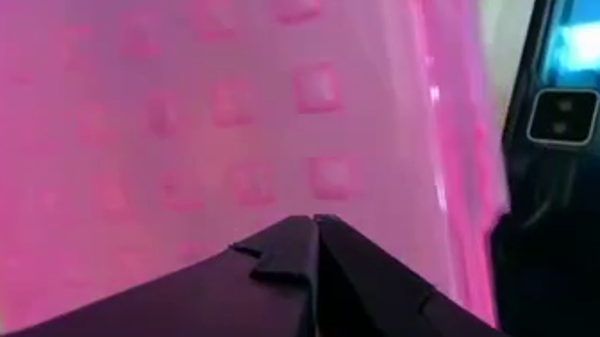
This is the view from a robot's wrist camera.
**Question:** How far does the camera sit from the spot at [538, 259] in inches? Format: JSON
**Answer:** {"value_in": 19.2}

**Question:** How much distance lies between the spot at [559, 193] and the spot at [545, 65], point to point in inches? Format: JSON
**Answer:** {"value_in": 4.2}

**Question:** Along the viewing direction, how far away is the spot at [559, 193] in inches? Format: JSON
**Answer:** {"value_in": 19.3}

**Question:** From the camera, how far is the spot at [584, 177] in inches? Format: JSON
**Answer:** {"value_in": 19.4}

